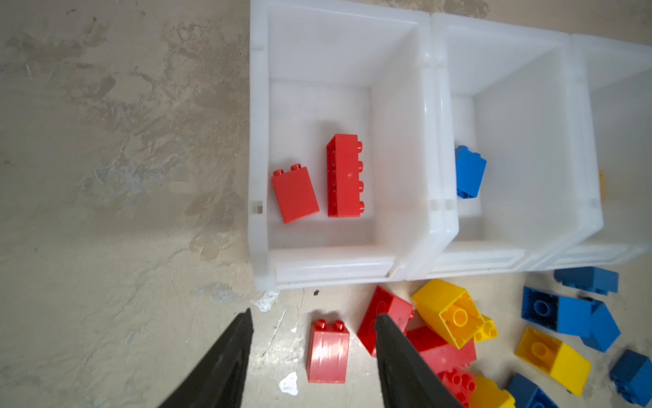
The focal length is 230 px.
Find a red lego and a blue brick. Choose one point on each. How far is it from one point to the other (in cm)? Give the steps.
Red lego: pixel (293, 186), depth ≈ 19.2 cm
Blue brick: pixel (562, 313), depth ≈ 21.2 cm
Difference in the image plane ≈ 27.2 cm
Depth difference = 21.2 - 19.2 = 2.0 cm
Distance = √(difference in the image plane² + depth difference²) = √(27.2² + 2.0²) = 27.3 cm
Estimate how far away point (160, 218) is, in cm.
19.0
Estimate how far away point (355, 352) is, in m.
0.21
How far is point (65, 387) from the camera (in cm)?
16.9
